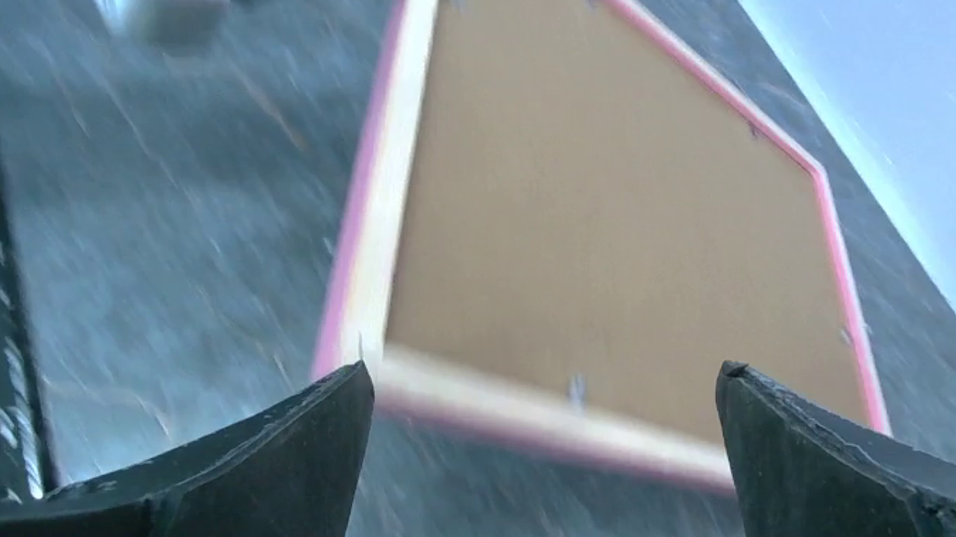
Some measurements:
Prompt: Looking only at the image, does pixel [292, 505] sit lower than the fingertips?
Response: Yes.

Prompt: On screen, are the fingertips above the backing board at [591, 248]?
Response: No.

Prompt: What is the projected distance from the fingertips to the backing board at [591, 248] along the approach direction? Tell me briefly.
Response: 12.9 centimeters ahead.

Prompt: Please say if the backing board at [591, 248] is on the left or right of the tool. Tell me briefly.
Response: Confirmed: right.

